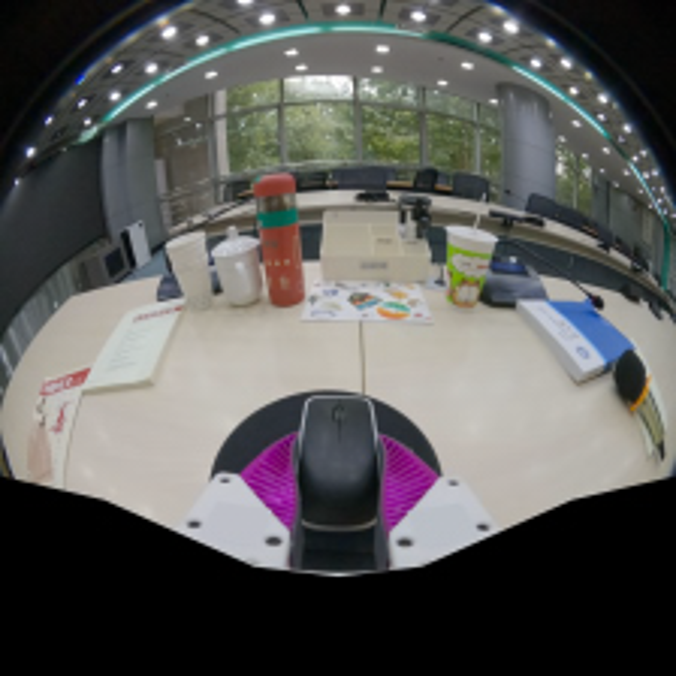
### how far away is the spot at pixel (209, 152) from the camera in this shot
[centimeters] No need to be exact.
358 centimeters.

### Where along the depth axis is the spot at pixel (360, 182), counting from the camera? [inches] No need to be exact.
91 inches.

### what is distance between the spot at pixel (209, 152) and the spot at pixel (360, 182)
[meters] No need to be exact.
3.52 meters.

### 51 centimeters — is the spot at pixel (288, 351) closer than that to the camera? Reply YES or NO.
YES.

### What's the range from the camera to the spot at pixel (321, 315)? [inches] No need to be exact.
17 inches.

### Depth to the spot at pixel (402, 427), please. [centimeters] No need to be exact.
25 centimeters.

